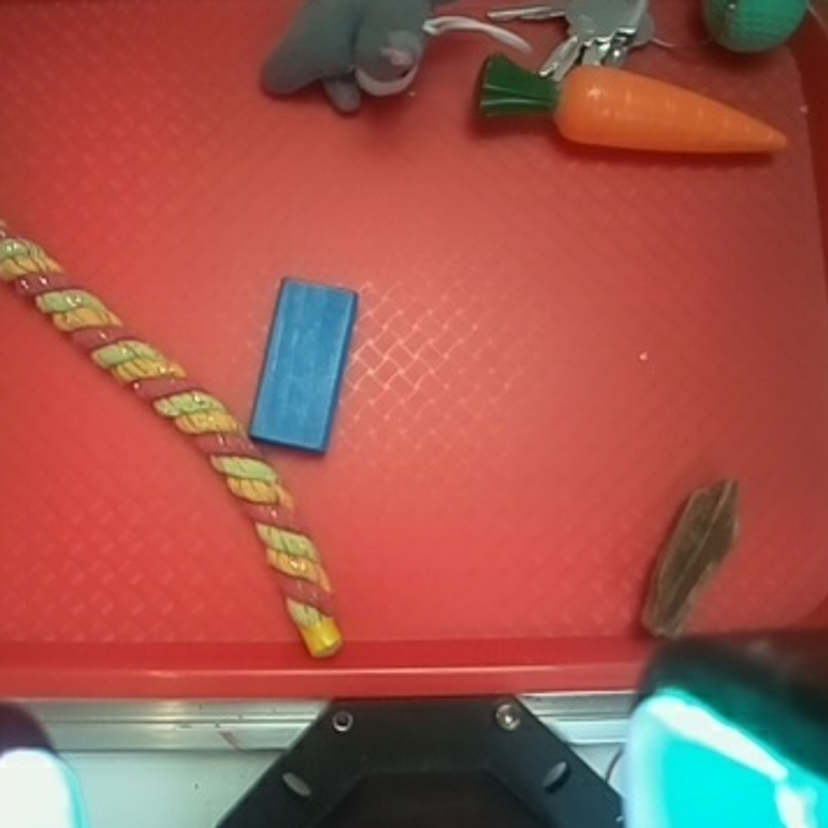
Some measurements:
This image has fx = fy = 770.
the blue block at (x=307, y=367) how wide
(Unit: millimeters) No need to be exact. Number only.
29

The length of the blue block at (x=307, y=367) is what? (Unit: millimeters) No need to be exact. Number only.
63

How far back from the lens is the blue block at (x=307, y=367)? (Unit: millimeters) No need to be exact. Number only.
287

